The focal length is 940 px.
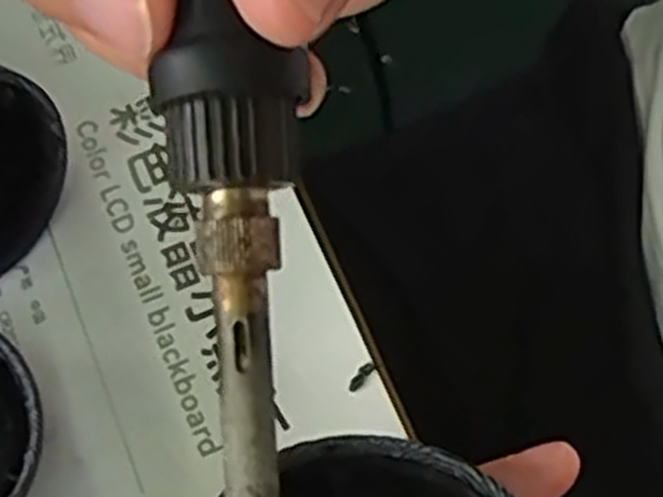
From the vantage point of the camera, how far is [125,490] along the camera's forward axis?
0.233 meters

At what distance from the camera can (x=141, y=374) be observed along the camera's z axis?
24.5 cm

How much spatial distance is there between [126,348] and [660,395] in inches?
8.68

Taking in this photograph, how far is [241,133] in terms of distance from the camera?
0.137 metres

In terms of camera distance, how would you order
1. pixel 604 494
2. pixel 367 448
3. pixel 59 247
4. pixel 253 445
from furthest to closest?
1. pixel 604 494
2. pixel 59 247
3. pixel 367 448
4. pixel 253 445

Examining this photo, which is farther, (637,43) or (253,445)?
(637,43)

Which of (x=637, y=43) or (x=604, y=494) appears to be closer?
(x=604, y=494)

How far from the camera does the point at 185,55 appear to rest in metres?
0.136

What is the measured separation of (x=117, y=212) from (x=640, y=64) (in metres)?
0.265

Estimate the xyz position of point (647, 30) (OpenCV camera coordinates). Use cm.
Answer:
(14.1, -9.6, 44.4)

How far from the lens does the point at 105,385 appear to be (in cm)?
24.4

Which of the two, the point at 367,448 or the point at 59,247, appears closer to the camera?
the point at 367,448

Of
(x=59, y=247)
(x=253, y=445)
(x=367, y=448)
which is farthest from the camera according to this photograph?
(x=59, y=247)

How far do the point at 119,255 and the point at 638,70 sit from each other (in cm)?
26.7

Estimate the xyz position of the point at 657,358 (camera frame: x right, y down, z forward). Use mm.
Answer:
(127, 44, 373)

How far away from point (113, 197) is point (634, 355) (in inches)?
8.71

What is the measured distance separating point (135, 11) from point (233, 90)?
17 millimetres

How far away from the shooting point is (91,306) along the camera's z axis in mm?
253

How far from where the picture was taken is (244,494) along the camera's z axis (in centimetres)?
14.0

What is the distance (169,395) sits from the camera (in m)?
0.244

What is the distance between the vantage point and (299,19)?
0.127 metres

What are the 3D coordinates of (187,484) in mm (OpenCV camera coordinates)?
(-37, 60, 234)
